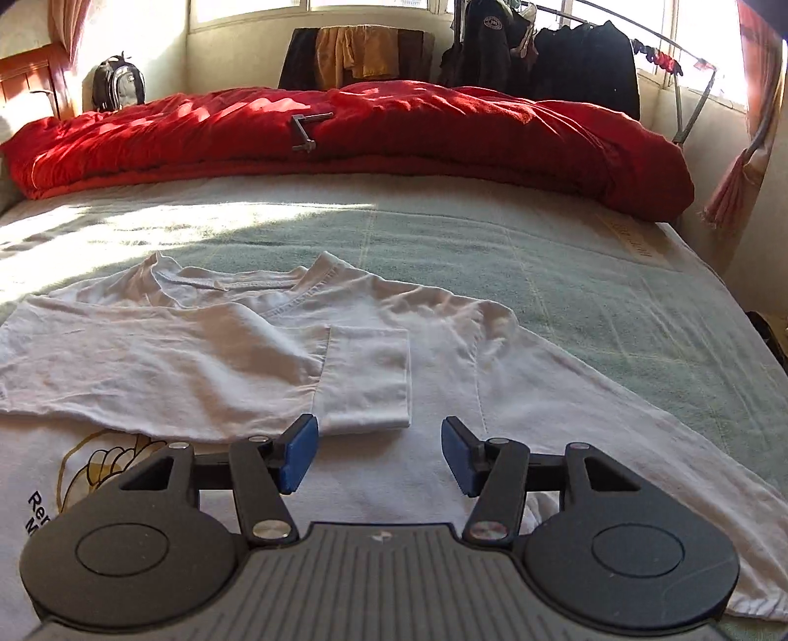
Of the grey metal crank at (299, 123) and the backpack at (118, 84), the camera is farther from the backpack.
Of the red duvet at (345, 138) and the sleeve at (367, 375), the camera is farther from the red duvet.
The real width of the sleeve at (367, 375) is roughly 53 mm.
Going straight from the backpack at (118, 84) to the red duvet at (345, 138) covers 1497 mm.
